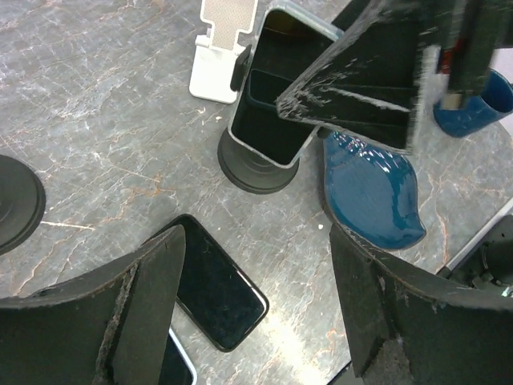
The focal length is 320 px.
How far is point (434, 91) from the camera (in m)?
0.58
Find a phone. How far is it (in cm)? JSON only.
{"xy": [218, 296], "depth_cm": 34.5}
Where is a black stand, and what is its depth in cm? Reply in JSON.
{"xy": [246, 170], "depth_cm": 39.8}
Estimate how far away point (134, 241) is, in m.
0.35
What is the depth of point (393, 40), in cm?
12.7
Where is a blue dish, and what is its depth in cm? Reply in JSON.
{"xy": [369, 180], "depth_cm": 45.0}
